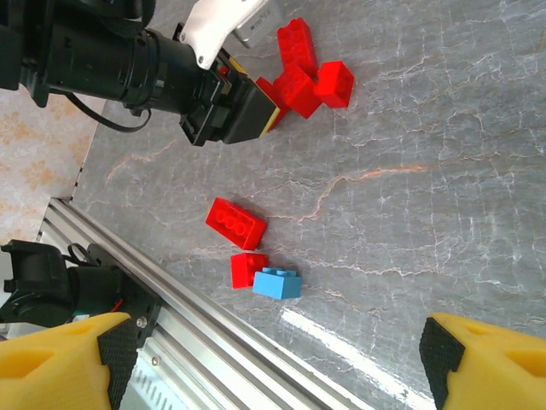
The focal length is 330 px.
The distance from the camera to pixel [508, 353] comes out to 6.8 centimeters.
Of pixel [20, 192] and pixel [90, 53], the shallower in depth is pixel [90, 53].
The estimated distance from pixel [20, 192] to pixel [510, 190] is 75.0 centimeters.
Between pixel [19, 72] and pixel [430, 139], the one that comes first in depth is pixel [19, 72].
The camera is separated from pixel [124, 211] by 50.2 centimeters.
